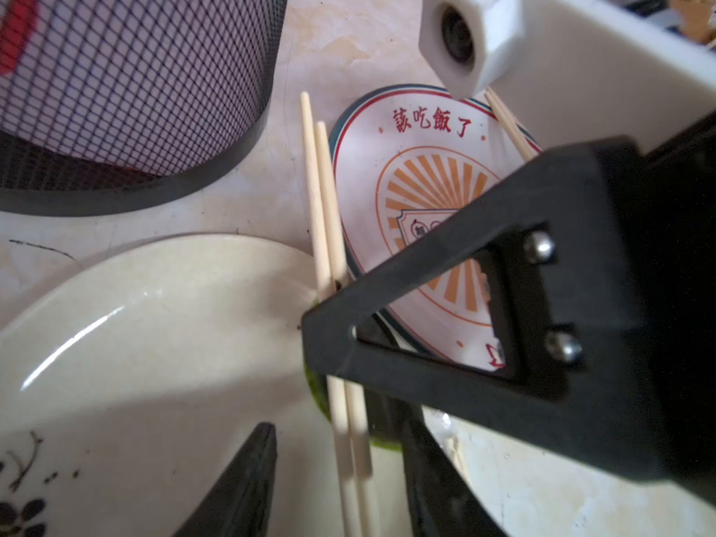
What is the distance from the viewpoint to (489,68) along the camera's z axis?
0.101 meters

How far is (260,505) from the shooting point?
3.21 inches

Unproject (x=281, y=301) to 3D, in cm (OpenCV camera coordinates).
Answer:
(-3.5, 1.4, 13.3)

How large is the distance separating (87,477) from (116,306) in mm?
51

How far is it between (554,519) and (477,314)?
92mm

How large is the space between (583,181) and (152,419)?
0.463 ft

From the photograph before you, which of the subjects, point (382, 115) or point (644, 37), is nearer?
point (644, 37)

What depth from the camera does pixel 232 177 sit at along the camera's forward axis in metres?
0.160

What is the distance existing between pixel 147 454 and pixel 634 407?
0.134 meters

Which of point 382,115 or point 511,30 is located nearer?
point 511,30

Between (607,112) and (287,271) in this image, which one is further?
(287,271)

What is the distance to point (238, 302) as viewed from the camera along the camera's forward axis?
0.128 m

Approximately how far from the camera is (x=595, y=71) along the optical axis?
85 millimetres

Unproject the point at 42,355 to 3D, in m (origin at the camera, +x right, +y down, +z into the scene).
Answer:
(-0.103, 0.027, 0.092)

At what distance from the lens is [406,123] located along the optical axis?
213 mm

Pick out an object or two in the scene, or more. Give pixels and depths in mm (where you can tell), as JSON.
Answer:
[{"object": "teal-rimmed plate", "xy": [428, 185], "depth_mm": 205}, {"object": "mesh bin", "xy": [99, 93]}, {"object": "cream plate", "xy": [126, 335], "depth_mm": 107}]

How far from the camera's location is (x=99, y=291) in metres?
0.102

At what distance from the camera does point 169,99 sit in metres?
0.109
